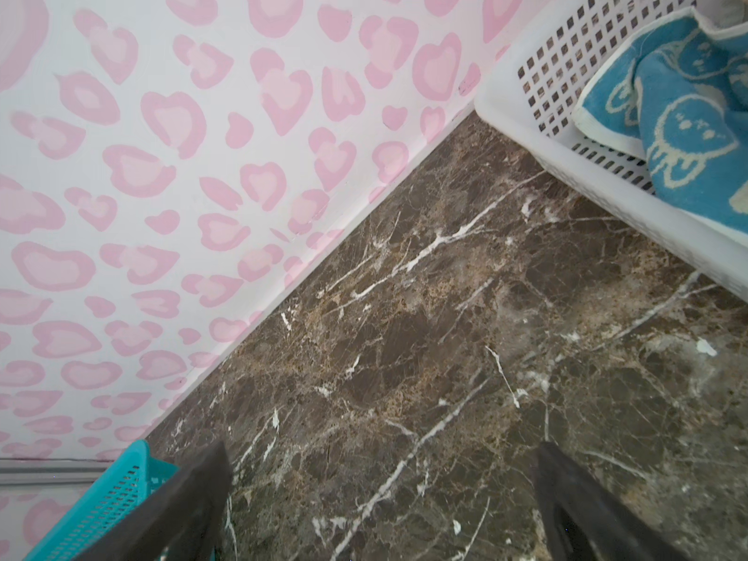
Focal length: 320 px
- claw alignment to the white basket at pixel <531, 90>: right by 6 in and up by 4 in
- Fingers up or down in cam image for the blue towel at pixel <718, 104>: up
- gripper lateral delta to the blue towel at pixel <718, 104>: right by 10 in
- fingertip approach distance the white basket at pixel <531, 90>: 11 in
